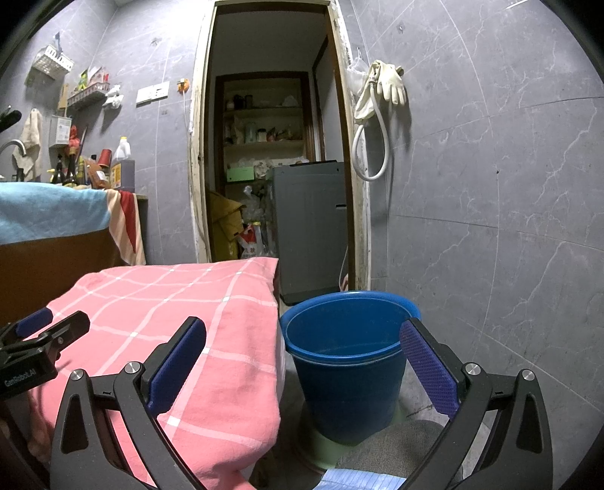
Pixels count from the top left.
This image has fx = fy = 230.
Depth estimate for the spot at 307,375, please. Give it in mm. As far as I can tell, the spot at 307,375 is 335 mm from the camera.
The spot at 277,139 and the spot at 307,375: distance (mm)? The distance of the spot at 277,139 from the spot at 307,375 is about 2181 mm.
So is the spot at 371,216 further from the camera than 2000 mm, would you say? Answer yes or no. no
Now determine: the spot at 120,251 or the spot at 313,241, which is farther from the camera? Looking at the spot at 120,251 and the spot at 313,241, the one further back is the spot at 313,241.
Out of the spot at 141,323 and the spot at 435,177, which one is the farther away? As for the spot at 141,323 and the spot at 435,177, the farther away is the spot at 435,177.
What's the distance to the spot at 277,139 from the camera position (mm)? From the lens, the spot at 277,139 is about 2077 mm away.
